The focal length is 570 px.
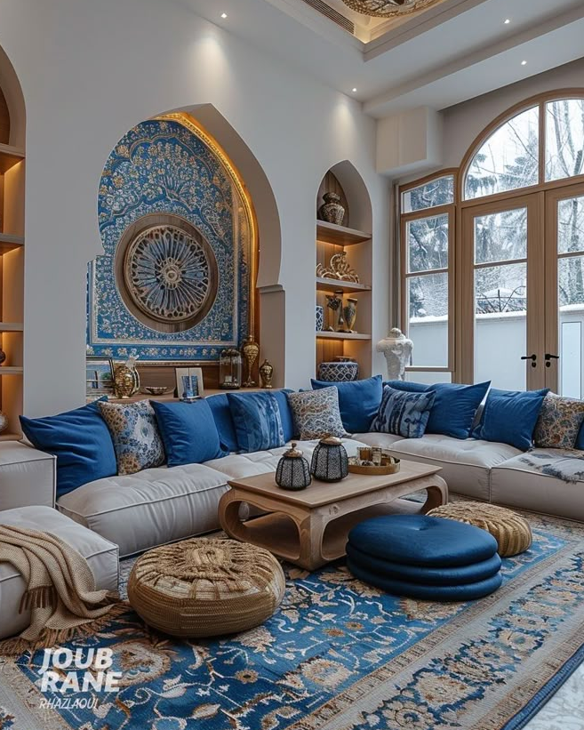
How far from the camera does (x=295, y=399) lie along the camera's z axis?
448 centimetres

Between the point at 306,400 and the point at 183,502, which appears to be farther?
the point at 306,400

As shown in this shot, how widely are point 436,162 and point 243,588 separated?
15.8 feet

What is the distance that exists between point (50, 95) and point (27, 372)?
66.5 inches

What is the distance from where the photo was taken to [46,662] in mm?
1942

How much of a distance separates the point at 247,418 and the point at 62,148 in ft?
6.90

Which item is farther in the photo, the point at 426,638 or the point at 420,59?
the point at 420,59

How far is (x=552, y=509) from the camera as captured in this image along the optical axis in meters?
3.50

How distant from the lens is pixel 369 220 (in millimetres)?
5834

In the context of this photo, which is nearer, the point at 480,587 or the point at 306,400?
the point at 480,587

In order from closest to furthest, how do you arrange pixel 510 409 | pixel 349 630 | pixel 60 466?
pixel 349 630 < pixel 60 466 < pixel 510 409

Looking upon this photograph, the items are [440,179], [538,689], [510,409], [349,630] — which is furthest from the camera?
[440,179]

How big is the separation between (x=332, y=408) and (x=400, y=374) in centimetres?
134

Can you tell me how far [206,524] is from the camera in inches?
125

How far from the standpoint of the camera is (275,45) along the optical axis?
4.62 metres

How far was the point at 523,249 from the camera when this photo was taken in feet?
16.9

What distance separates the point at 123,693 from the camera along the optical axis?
5.78 ft

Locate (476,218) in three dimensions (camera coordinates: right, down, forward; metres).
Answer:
(1.79, -1.42, 5.48)

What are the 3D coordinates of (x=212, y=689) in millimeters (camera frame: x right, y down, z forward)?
(-244, 1003, 1786)

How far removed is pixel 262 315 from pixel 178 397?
1.18m

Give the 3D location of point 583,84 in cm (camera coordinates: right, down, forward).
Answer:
(245, -236, 471)

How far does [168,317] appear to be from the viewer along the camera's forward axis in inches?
180

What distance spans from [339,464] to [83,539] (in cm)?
131
